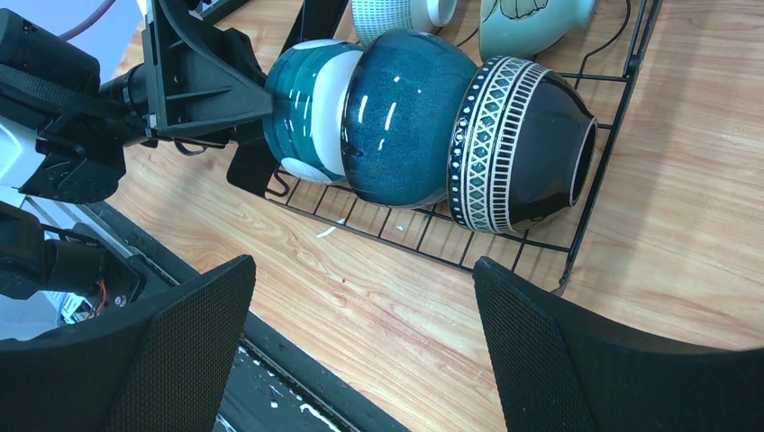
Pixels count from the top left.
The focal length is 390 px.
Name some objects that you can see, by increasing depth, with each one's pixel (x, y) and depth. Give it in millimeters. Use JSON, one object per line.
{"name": "black patterned bowl", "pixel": [522, 148], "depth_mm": 196}
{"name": "dark blue bowl", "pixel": [402, 105], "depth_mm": 214}
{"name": "light green cup", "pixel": [513, 28], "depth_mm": 245}
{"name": "black wire dish rack", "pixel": [604, 62], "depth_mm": 295}

